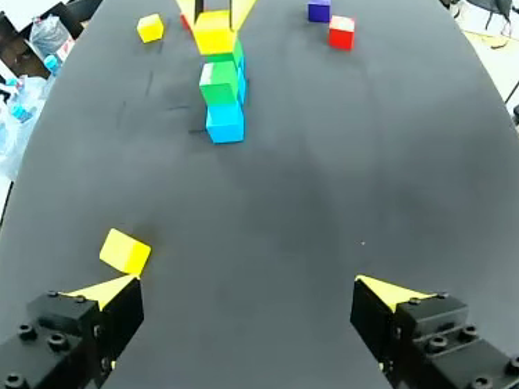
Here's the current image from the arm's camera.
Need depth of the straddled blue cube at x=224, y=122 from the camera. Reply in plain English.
Roughly 10.5 in.

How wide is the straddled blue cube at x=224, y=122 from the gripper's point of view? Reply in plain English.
1.4 in wide.

